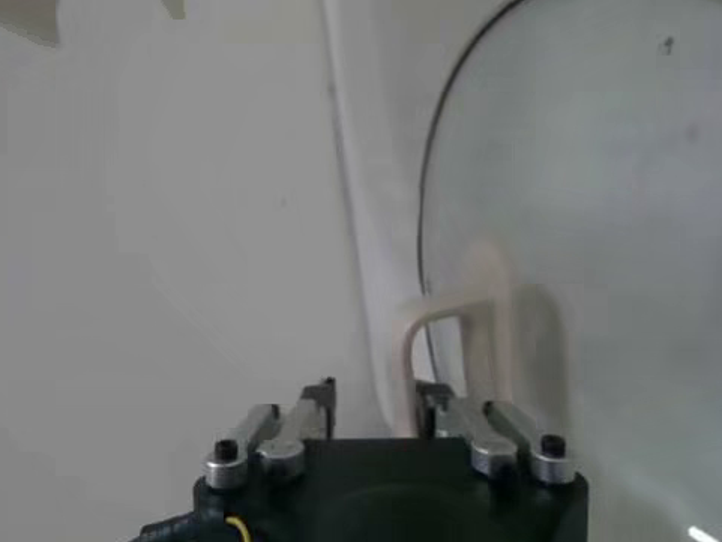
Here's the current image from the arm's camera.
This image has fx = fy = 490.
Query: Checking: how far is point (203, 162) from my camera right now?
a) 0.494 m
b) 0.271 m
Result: a)
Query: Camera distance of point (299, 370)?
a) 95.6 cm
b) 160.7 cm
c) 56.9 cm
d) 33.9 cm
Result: c)
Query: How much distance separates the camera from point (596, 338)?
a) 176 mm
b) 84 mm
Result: a)
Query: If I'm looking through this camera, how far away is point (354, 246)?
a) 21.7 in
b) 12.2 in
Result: a)
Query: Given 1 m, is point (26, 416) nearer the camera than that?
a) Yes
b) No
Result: a)
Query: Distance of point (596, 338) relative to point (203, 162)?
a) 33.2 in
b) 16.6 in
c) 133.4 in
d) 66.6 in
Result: b)
